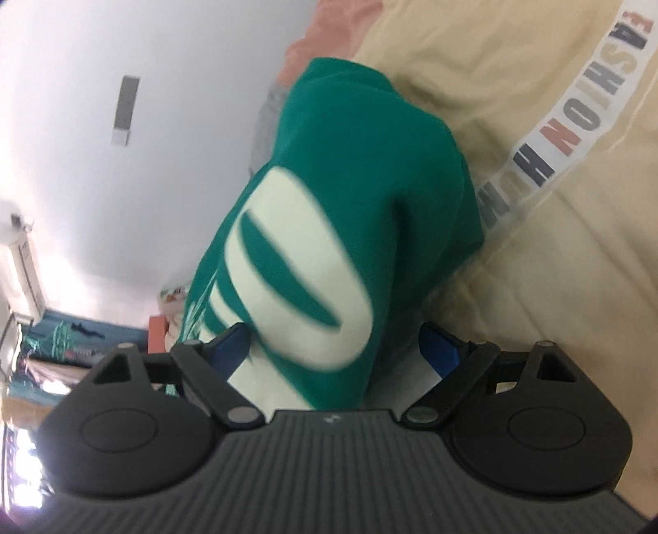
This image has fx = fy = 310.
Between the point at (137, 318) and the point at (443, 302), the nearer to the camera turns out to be the point at (443, 302).
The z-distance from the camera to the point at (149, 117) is 103 centimetres.
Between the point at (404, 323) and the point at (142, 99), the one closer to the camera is the point at (404, 323).
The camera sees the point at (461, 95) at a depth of 12 centimetres.
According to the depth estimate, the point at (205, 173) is 129 centimetres from the camera.
